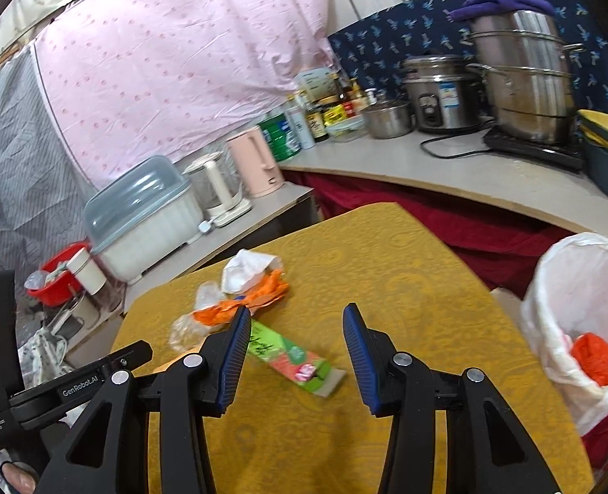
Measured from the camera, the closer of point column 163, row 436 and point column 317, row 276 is point column 163, row 436.
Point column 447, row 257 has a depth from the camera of 33.5 centimetres.
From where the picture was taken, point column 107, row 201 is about 62.3 centimetres away.
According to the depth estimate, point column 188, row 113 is 79.7 centimetres from the camera.
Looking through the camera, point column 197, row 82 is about 76.5 centimetres away.
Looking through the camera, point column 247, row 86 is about 88.8 centimetres away.
